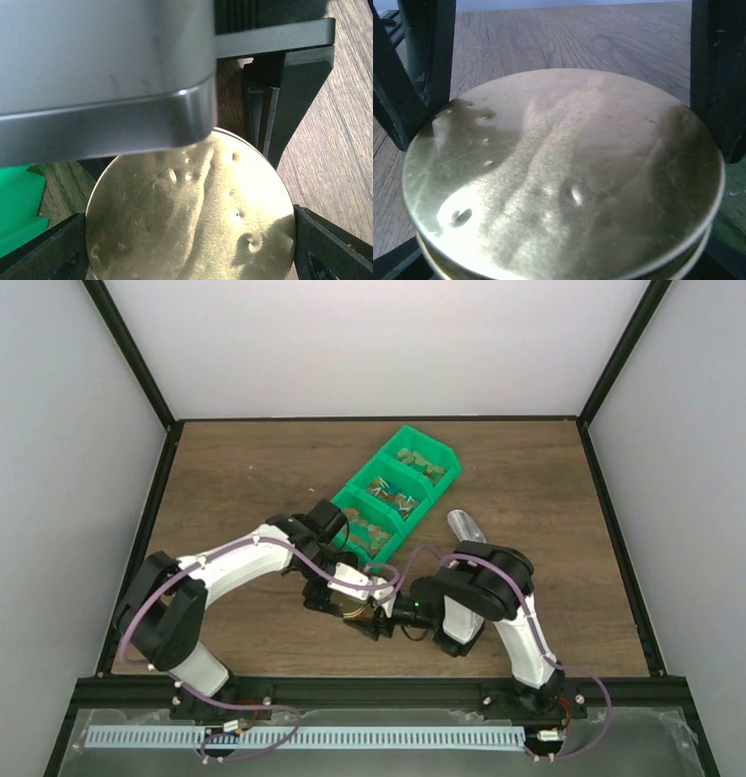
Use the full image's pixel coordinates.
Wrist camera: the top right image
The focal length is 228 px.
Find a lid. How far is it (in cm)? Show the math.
Location: (559, 175)
Edges: (402, 174), (724, 174)
Apparent span = 724 - 402 = 322 px
True span ≈ 7.4 cm
Distance = focal length · true span / apparent span = 228 · 7.4 / 322 = 5.2 cm
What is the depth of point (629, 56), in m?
0.278
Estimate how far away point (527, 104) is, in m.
0.073
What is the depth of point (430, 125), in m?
0.066
